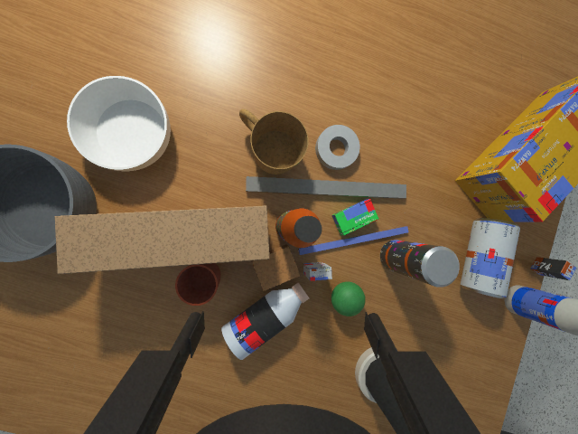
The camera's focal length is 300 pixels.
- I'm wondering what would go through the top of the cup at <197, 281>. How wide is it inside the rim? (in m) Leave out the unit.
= 0.05
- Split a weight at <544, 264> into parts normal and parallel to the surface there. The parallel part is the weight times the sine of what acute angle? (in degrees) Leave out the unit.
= 90
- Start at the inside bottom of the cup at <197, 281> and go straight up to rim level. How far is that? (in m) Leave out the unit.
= 0.06
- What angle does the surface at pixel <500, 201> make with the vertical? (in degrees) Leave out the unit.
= 0
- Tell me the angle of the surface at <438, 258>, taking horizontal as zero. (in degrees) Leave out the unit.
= 0
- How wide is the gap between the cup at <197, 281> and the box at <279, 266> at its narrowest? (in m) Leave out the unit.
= 0.05
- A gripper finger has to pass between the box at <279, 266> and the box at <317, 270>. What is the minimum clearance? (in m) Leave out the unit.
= 0.01
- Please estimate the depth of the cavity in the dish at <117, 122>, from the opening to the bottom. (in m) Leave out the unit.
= 0.05
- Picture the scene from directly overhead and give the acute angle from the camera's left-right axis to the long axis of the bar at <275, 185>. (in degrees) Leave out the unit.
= 2
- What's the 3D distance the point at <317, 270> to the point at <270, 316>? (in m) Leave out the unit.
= 0.10
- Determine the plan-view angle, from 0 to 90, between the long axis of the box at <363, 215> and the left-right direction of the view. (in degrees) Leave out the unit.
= 24
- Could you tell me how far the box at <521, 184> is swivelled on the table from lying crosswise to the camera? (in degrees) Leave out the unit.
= 43
